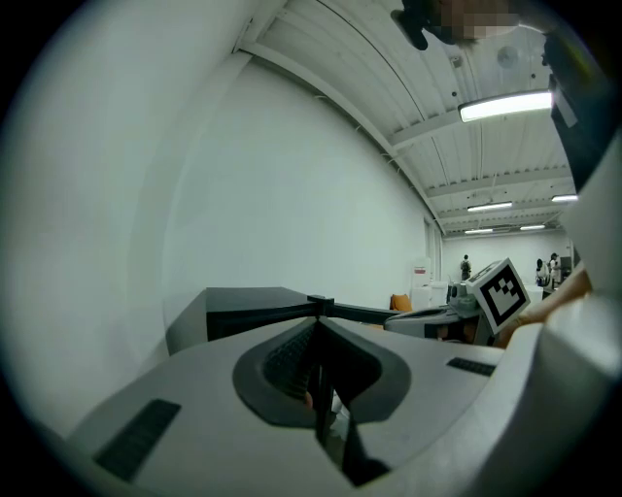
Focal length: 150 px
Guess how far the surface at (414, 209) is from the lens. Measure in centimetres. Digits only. 254.7
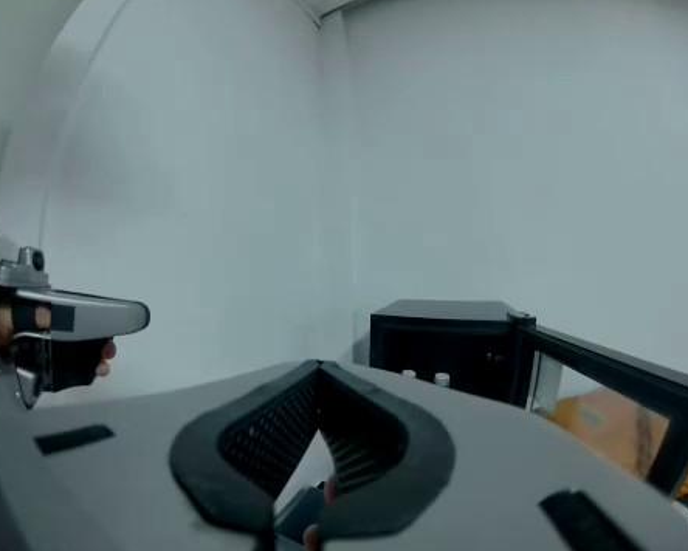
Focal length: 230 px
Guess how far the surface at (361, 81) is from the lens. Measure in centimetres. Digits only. 93.4
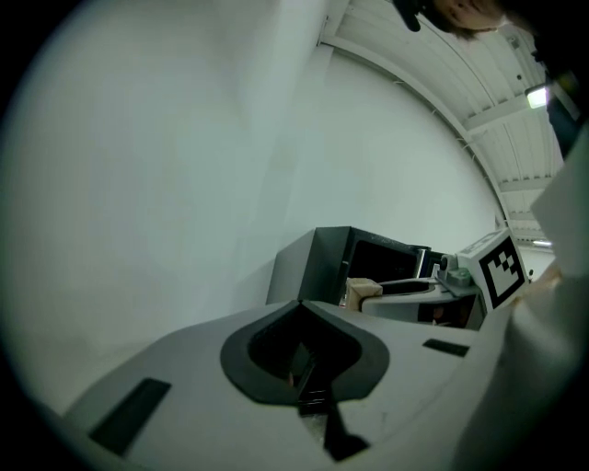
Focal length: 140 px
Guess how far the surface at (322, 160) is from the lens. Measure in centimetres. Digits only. 71.9
